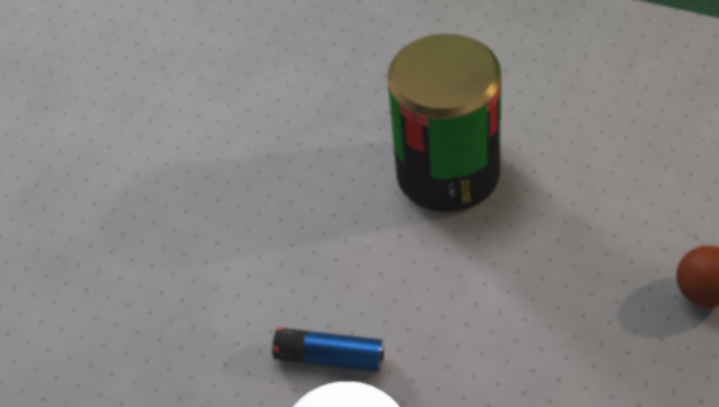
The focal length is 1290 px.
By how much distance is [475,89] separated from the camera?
2.723ft

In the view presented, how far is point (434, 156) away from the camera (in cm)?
85.7

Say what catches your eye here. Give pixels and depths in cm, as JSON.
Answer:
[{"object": "can", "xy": [446, 120], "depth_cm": 82.6}, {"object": "battery", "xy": [327, 349], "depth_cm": 82.8}, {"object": "ball", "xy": [709, 277], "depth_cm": 81.9}]

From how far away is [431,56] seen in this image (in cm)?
85.0

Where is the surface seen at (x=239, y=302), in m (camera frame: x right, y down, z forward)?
(-0.082, 0.067, 0.878)

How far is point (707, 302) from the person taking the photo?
0.83 metres

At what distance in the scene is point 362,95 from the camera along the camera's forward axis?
38.66 inches

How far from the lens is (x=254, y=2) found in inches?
41.44

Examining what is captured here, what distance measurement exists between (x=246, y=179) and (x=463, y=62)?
0.19 meters

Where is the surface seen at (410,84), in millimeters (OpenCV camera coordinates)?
(33, -77, 837)

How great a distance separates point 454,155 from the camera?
85.4 centimetres

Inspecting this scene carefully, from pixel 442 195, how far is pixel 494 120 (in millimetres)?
69

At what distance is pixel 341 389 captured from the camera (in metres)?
0.68

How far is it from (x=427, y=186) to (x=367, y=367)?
0.448 ft
